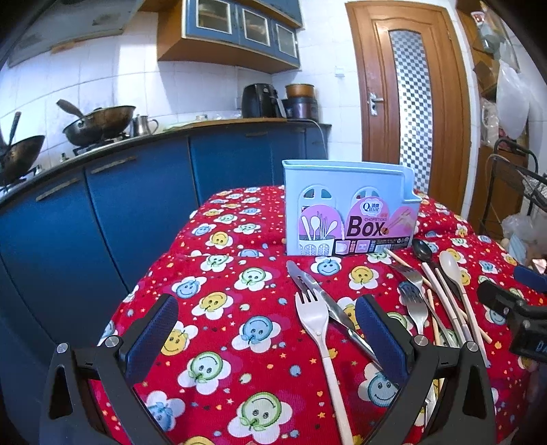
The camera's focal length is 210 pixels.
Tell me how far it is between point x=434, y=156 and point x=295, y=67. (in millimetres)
1287
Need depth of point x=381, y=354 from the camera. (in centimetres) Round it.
7
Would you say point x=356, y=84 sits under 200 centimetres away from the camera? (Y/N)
Y
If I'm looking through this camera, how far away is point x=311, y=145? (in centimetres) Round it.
135
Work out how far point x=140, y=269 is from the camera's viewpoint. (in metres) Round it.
0.62
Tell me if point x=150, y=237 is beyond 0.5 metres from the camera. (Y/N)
Y
